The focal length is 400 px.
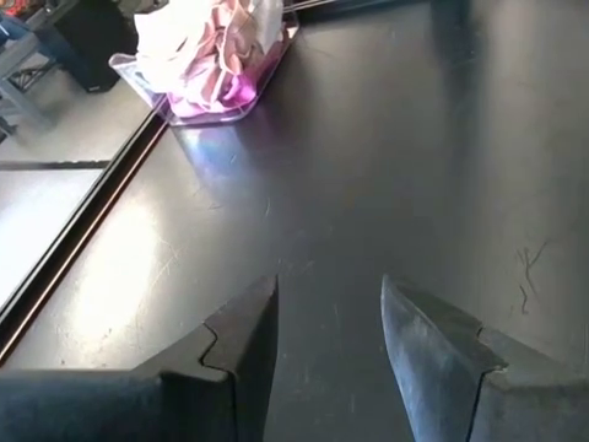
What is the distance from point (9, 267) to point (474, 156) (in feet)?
8.286

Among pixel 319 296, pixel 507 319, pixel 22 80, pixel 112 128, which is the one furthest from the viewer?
pixel 22 80

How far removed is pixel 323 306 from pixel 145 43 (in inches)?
15.85

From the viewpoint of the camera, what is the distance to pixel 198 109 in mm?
524

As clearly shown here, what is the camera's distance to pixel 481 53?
1.324ft

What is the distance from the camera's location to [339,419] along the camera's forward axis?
242 millimetres

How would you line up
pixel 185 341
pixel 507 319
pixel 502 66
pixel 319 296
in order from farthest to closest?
pixel 502 66
pixel 319 296
pixel 507 319
pixel 185 341

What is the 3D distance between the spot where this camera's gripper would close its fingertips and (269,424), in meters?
0.188

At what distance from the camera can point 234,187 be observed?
16.77 inches

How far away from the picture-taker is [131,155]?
544 mm

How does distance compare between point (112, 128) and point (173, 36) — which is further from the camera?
point (112, 128)

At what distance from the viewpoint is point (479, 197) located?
0.301 meters

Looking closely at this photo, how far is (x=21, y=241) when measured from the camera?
7.537 feet

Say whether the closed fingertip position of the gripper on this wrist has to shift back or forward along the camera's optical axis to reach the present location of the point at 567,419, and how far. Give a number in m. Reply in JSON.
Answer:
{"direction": "back", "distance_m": 0.066}

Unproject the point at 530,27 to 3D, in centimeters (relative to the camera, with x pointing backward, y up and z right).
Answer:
(-39.9, 19.7, 24.0)

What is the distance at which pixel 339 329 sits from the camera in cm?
27.9

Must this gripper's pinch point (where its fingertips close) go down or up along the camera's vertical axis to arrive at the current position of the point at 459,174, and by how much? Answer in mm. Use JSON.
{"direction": "up", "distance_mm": 57}

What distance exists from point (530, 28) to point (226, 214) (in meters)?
0.361

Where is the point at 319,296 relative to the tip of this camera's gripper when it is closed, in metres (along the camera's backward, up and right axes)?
(-0.192, -0.037, 0.008)

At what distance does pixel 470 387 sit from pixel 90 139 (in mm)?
3186

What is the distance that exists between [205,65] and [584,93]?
15.22 inches

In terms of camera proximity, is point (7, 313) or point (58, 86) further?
point (58, 86)

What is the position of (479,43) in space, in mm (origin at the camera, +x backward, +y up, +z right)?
(-415, 187, 195)

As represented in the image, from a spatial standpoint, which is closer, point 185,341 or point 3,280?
point 185,341

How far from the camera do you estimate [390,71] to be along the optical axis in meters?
0.446

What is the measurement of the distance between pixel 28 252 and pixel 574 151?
8.313 ft

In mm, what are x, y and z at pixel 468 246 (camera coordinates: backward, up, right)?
(-279, -18, 123)
